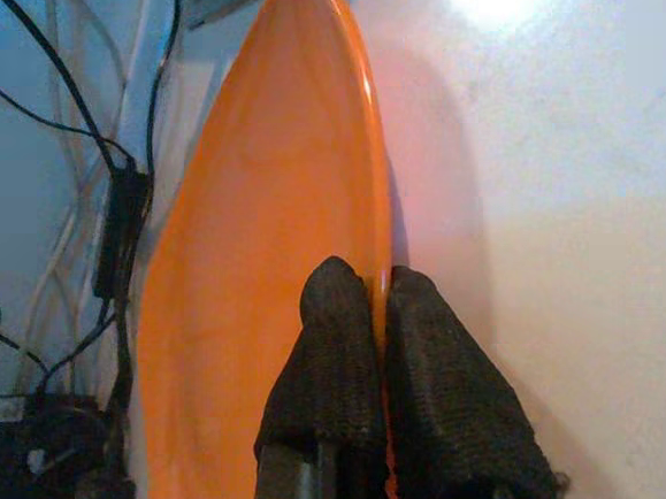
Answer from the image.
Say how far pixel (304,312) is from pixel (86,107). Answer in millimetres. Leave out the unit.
438
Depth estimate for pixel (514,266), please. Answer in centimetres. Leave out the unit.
9.1
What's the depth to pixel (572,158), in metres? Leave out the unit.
0.087
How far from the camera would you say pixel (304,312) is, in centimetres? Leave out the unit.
8.2
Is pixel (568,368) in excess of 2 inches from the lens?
Yep.
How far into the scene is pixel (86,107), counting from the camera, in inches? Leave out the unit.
17.0
